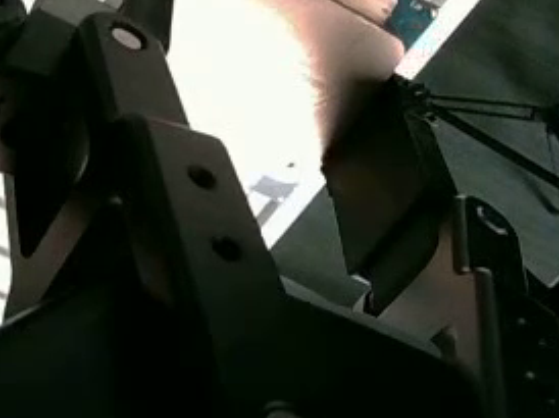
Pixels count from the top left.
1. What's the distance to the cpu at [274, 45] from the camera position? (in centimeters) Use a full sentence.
From where the picture was taken, the cpu at [274, 45] is about 14.0 cm away.
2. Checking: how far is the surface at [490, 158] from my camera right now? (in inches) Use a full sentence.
Measured from the camera, the surface at [490, 158] is 63.6 in away.
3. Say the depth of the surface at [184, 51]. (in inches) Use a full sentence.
Along the camera's viewing axis, the surface at [184, 51] is 5.4 in out.
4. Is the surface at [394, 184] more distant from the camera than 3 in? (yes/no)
yes
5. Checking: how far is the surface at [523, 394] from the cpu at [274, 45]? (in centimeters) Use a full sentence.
Measured point to point, the surface at [523, 394] and the cpu at [274, 45] are 7.5 cm apart.
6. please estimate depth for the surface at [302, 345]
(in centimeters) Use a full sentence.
The surface at [302, 345] is at a depth of 7.4 cm.
